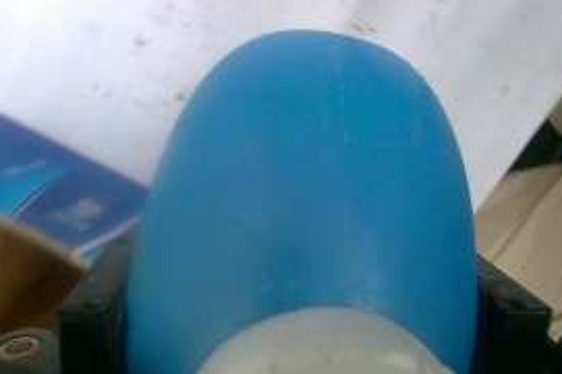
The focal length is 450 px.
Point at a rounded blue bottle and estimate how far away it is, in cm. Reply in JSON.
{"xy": [307, 210], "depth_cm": 7.4}
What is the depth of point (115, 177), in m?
0.363
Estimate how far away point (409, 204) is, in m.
0.076
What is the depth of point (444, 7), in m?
0.330
